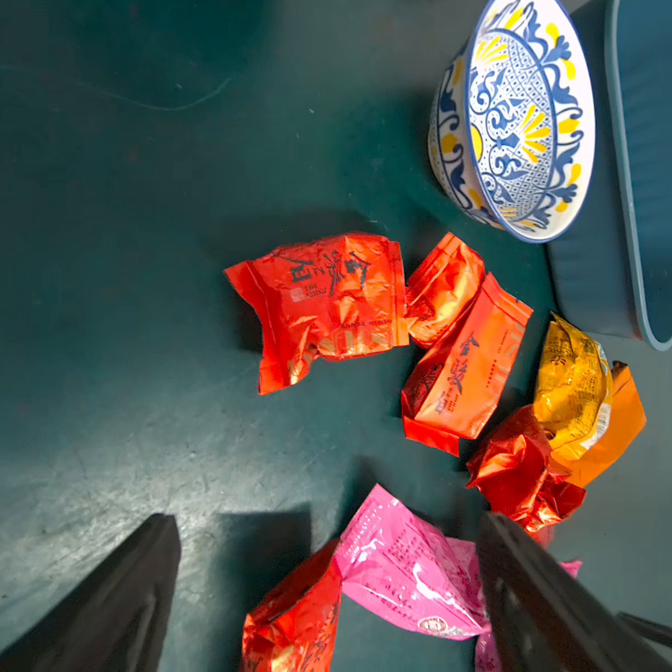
Question: Suppose a sheet of paper hides the photo's left half. Would most of the blue-and-yellow patterned bowl seen at (512, 131) be hidden?
(A) yes (B) no
Answer: B

Question: Suppose the pink sachet seen at (411, 575) stays put and the gripper edges left from the camera's view. Does the gap between them shrink?
(A) yes (B) no
Answer: B

Question: For the blue-and-yellow patterned bowl seen at (512, 131) to be kept by the crop, which half of the frame should be trimmed off, right or left?
(A) right (B) left
Answer: B

